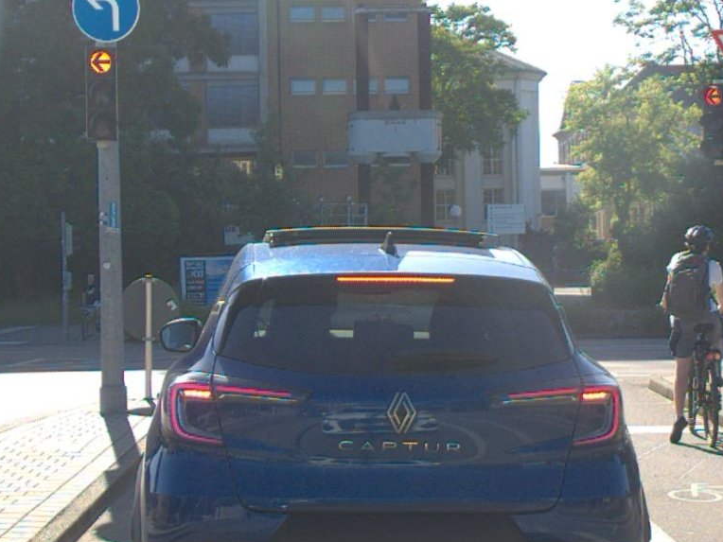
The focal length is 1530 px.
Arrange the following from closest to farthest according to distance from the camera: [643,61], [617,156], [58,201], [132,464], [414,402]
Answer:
[414,402]
[132,464]
[58,201]
[643,61]
[617,156]

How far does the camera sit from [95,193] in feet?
201

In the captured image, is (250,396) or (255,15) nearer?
(250,396)

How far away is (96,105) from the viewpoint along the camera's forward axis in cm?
5317

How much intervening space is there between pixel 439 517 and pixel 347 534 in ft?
1.13

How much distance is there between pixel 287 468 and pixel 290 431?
11cm

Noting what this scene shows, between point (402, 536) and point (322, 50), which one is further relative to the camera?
point (322, 50)

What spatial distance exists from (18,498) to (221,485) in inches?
173

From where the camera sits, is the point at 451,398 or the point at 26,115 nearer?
the point at 451,398

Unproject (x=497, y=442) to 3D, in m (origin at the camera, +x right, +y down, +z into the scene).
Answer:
(0.43, 0.52, 4.86)

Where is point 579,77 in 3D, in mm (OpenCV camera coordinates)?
(11183, -9472, 78125)

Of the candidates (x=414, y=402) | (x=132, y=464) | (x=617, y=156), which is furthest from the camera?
(x=617, y=156)

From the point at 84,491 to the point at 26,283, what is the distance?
160 ft

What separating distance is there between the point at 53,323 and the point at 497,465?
4612 cm

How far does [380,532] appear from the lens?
16.0ft

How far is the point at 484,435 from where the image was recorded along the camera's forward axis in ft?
16.1

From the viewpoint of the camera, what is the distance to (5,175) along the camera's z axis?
167 ft

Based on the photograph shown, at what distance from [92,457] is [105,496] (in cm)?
160

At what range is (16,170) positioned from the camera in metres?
51.0

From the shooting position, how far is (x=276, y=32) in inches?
3125

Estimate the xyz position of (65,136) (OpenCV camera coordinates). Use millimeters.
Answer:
(-10178, -4429, 52773)

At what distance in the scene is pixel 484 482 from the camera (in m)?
4.85

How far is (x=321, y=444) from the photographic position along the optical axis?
487 centimetres
